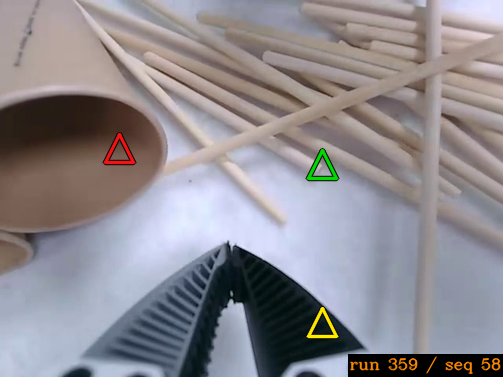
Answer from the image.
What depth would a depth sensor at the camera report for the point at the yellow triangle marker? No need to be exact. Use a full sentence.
The estimated depth of the point at the yellow triangle marker from the camera is 4 inches.
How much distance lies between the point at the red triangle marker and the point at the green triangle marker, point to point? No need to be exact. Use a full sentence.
The distance of the point at the red triangle marker from the point at the green triangle marker is about 3 inches.
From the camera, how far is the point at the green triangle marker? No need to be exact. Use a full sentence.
The depth of the point at the green triangle marker is 6 inches.
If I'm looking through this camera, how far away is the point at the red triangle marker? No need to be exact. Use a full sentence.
The z-distance from the camera to the point at the red triangle marker is 6 inches.
